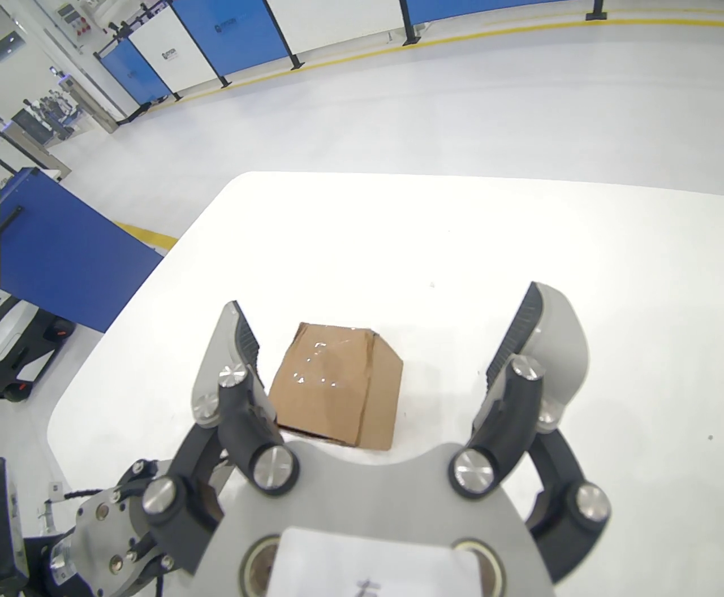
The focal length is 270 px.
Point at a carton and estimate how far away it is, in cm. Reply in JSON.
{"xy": [333, 389], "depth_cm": 19.0}
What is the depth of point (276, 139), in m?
2.289
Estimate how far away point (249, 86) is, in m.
3.452
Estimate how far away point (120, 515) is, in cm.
16.9
